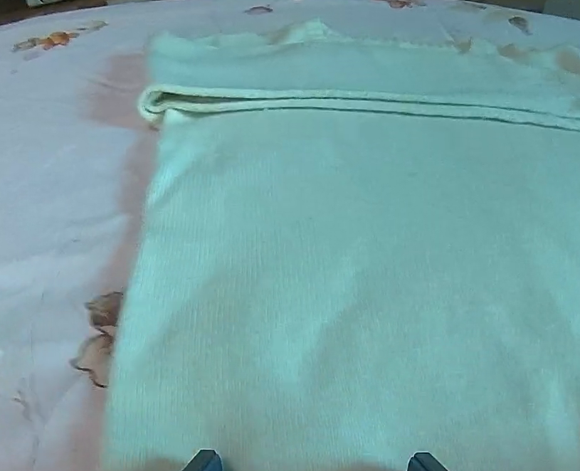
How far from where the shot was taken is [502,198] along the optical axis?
0.27m

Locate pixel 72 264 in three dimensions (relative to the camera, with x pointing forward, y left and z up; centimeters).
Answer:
(23.1, 10.0, -1.0)

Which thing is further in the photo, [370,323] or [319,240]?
[319,240]

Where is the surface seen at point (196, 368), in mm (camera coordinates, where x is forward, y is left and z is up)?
(181, 33, -46)

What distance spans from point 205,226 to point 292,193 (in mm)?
48

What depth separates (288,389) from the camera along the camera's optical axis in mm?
175

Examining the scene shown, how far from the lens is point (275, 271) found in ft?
0.72

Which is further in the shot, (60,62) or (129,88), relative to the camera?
(60,62)

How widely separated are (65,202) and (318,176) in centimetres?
13.6

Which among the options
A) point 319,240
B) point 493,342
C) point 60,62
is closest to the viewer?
point 493,342

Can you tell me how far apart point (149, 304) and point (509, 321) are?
0.14 meters

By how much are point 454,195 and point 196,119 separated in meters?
0.17

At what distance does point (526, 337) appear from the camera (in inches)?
7.60

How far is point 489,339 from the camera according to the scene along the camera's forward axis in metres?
0.19

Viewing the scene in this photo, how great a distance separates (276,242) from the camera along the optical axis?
0.771ft

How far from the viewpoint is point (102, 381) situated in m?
0.18

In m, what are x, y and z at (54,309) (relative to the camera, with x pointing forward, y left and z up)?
(0.209, 0.100, -0.028)

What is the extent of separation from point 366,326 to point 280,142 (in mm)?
143

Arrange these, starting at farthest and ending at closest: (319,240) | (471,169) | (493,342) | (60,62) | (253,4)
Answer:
(253,4), (60,62), (471,169), (319,240), (493,342)

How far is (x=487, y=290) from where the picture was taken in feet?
0.70

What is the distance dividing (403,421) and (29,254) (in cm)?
18.8

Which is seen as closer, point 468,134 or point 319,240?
point 319,240

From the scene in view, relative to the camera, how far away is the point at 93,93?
0.39 m
